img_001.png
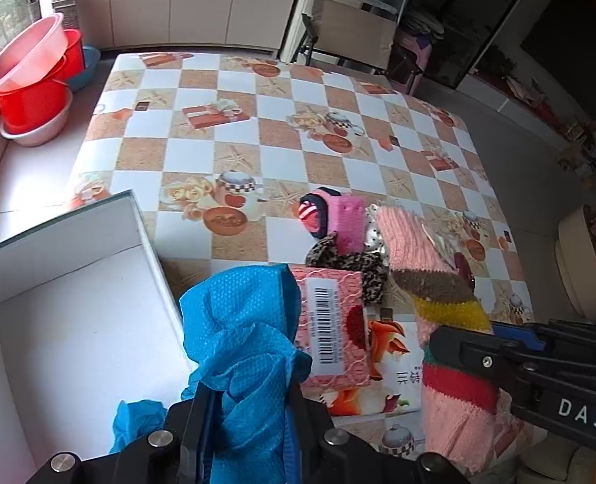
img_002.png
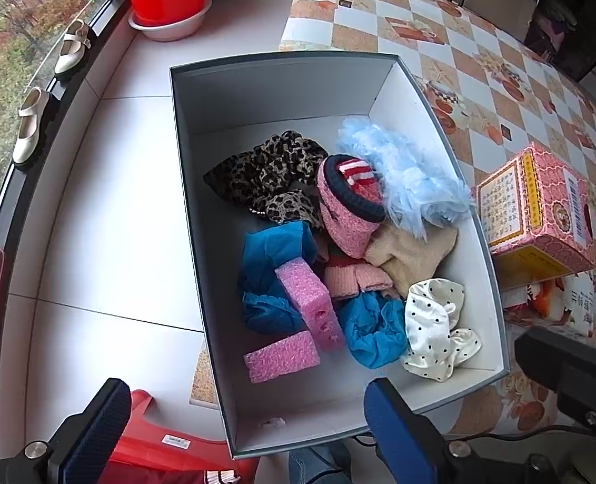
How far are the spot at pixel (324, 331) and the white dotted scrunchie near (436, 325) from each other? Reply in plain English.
About 3.3 inches, straight-line.
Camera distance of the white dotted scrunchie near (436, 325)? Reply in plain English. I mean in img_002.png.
Close to 8.4 inches.
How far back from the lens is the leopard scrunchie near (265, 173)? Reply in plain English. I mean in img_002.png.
Its depth is about 10.1 inches.
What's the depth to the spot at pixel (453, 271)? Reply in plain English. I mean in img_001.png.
6.2 inches.
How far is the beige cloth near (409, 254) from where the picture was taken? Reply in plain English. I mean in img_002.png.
The depth is 9.6 inches.
